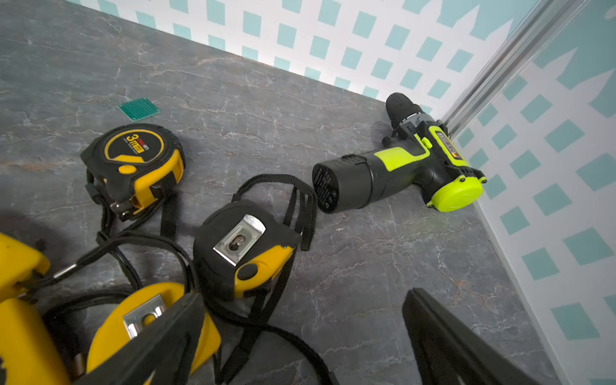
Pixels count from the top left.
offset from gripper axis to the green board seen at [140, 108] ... Left: 18.3 centimetres, up: 5.3 centimetres.
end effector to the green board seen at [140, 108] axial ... 18.6 centimetres.
